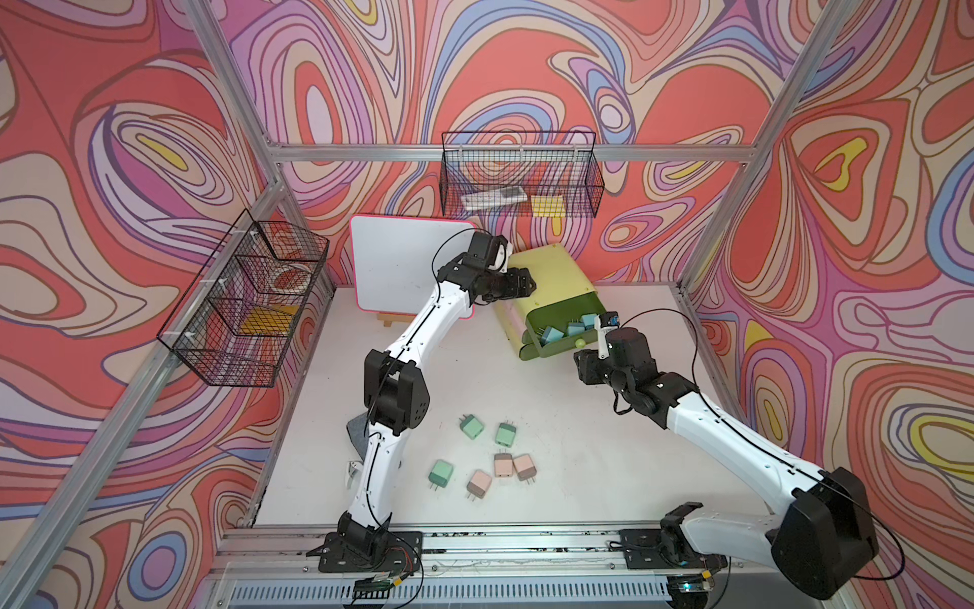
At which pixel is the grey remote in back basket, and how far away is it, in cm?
(494, 197), 90.5 cm
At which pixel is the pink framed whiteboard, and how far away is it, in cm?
(396, 262), 104.1 cm
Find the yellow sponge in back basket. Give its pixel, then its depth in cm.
(554, 205), 92.8 cm
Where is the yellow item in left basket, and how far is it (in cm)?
(258, 319), 72.7 cm
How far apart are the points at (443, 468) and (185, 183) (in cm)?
75.7
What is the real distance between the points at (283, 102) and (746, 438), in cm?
108.3
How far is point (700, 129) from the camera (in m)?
0.898
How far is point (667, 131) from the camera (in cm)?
89.9
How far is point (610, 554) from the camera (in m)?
0.758
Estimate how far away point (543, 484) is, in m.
0.836
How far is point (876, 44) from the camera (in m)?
0.640
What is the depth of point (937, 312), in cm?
55.5
